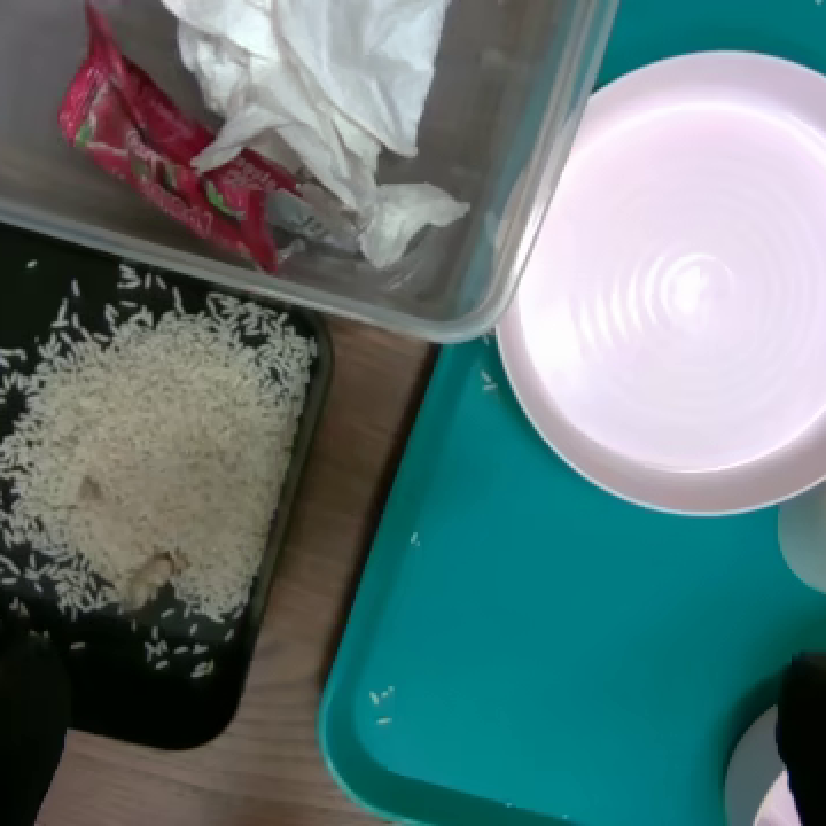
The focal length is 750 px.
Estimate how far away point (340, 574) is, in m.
0.33
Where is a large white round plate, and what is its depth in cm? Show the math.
Position in the image: (717, 320)
Endpoints: (645, 504), (818, 74)
Size in pixels = √((818 − 645)² + (504 − 74)²) = 463 px
Actual size ≈ 18.9 cm
Depth = focal length × actual size ÷ size in pixels = 750 × 18.9 ÷ 463 = 30.6 cm
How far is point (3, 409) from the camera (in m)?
0.30
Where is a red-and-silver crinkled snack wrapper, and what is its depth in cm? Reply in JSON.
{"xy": [120, 118], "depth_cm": 25.4}
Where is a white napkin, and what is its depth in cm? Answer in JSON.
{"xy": [310, 67], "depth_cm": 24.8}
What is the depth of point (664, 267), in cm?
31.6
